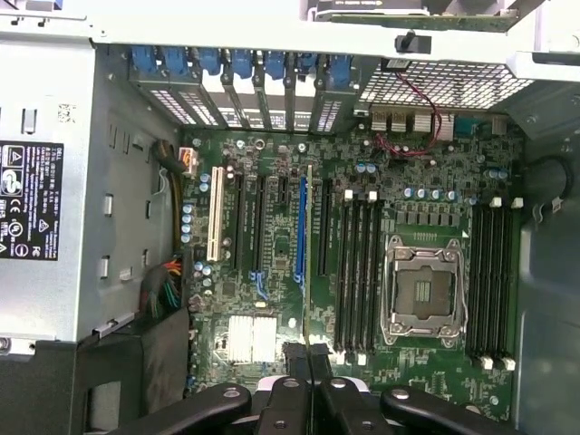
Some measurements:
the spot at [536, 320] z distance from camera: 31.3 centimetres
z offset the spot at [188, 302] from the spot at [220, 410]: 24.4 centimetres
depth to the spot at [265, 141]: 34.2 centimetres
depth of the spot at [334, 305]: 33.8 centimetres
